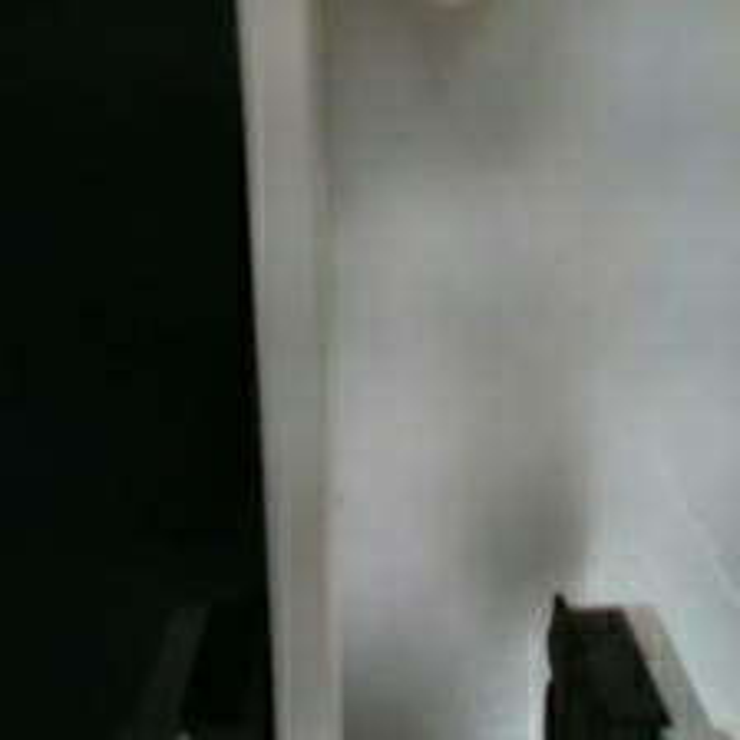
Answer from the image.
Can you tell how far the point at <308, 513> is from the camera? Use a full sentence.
The distance between the camera and the point at <308, 513> comes out to 9.3 cm.
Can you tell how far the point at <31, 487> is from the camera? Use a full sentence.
The distance between the camera and the point at <31, 487> comes out to 9.2 cm.
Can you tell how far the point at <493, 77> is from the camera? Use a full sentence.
The distance between the camera and the point at <493, 77> comes out to 8.3 cm.
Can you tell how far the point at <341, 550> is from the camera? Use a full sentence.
The distance between the camera and the point at <341, 550> comes out to 9.5 cm.
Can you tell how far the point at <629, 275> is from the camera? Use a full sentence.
The distance between the camera and the point at <629, 275> comes out to 8.8 cm.
